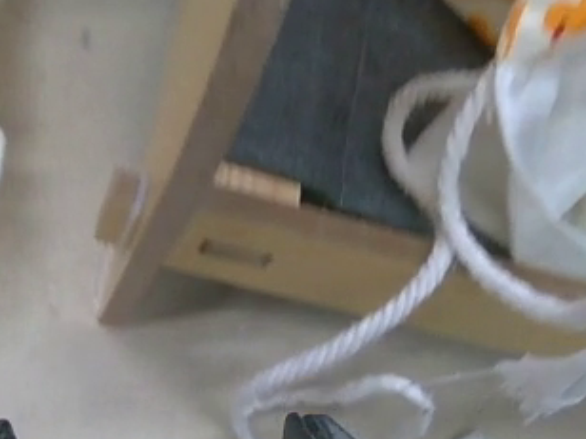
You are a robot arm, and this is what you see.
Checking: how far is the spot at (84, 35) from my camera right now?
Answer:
34.0 centimeters.
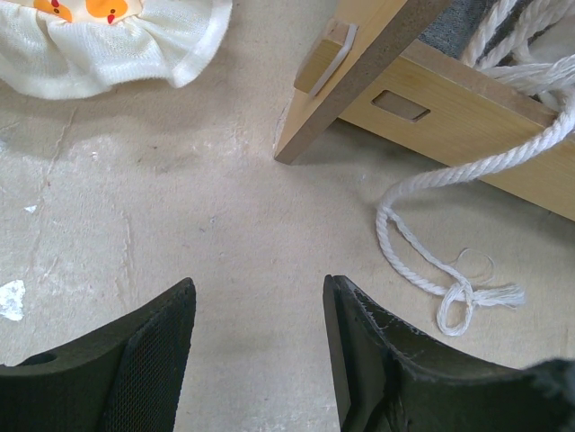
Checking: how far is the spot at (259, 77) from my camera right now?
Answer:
22.2 centimeters.
